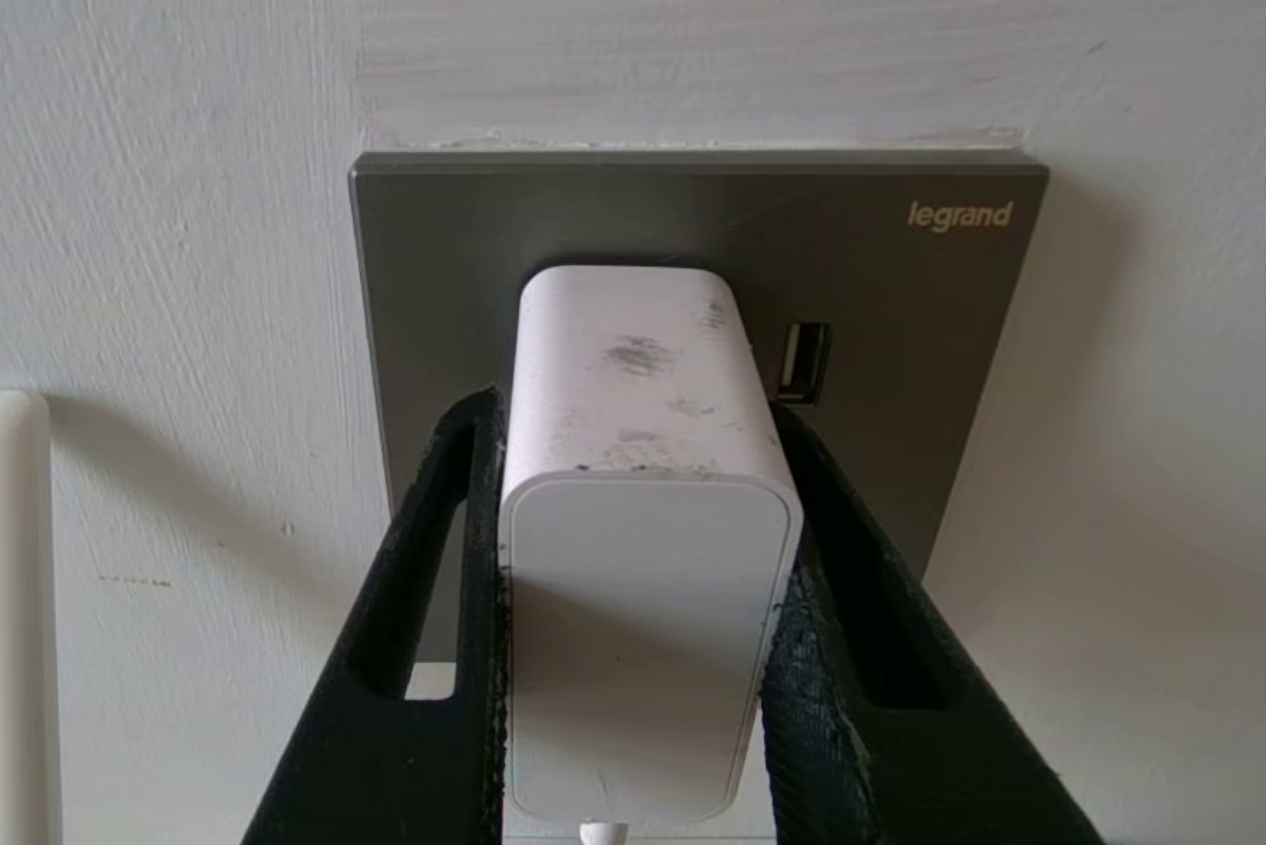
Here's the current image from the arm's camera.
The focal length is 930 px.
Between the white adapter seen at (647, 551) and the dark grey wall socket seen at (912, 306), which is further from where the shot was taken? Tell me briefly.
The dark grey wall socket is the more distant one.

How long do you think the white adapter seen at (647, 551) is? Tell me briefly.
It's 7.3 centimetres long.

Width of the white adapter seen at (647, 551) greater than 7 centimetres?
no

Any idea how far the white adapter seen at (647, 551) is from the dark grey wall socket seen at (912, 306)? Tell me briefly.
About 5.8 centimetres.

